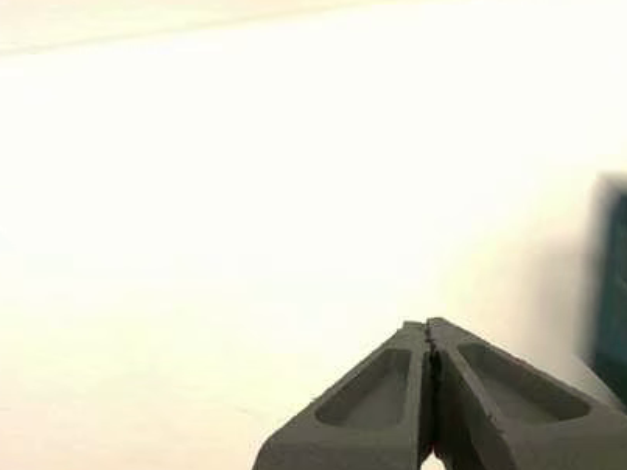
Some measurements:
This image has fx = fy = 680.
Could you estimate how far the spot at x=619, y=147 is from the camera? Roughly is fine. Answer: About 504 mm
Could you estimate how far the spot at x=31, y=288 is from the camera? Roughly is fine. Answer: About 455 mm
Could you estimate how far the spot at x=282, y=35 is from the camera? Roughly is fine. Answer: About 586 mm
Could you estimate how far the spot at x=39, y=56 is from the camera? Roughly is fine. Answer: About 580 mm
